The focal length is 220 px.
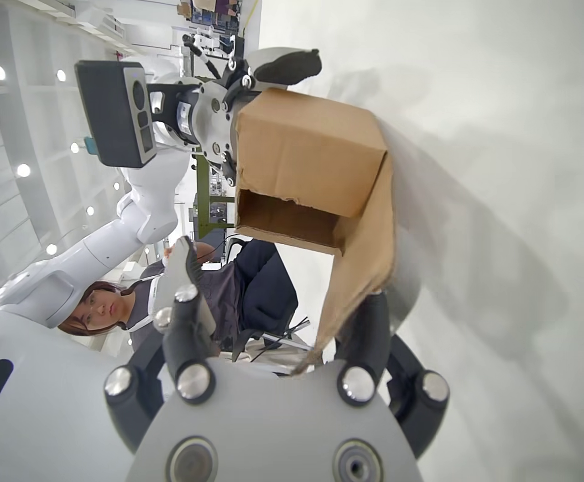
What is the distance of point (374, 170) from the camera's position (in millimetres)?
113

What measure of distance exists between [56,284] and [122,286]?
467mm

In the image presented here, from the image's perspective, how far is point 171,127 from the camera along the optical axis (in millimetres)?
225

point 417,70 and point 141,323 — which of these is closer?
point 417,70

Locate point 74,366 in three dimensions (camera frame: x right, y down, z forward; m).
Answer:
(-0.328, 0.209, 0.300)

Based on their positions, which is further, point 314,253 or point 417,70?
point 314,253

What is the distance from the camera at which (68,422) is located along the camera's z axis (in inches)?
9.65

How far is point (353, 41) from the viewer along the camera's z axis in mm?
177

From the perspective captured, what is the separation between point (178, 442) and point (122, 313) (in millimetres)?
960

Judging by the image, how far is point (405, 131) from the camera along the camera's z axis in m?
0.13

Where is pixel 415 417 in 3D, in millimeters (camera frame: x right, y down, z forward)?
(39, 57, 60)

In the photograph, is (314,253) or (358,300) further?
(314,253)

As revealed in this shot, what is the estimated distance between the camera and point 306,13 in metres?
0.25

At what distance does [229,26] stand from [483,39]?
516.0 cm

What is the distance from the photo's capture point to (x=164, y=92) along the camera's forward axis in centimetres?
20.3

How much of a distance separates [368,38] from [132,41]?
7.33 m

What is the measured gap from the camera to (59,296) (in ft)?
1.32
